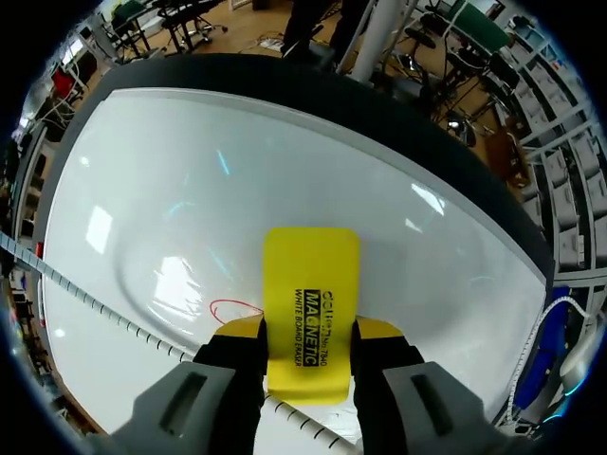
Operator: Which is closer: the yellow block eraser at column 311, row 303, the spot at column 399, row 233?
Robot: The yellow block eraser at column 311, row 303.
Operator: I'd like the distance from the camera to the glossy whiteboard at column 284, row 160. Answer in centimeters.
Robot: Roughly 13.6 cm.
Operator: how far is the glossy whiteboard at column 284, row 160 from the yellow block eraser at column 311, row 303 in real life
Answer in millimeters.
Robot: Roughly 99 mm.
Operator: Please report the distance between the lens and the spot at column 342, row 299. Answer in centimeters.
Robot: Roughly 9.0 cm.
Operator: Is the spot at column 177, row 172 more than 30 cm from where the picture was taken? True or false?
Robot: False.
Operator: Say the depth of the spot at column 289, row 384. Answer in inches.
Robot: Roughly 3.3 in.
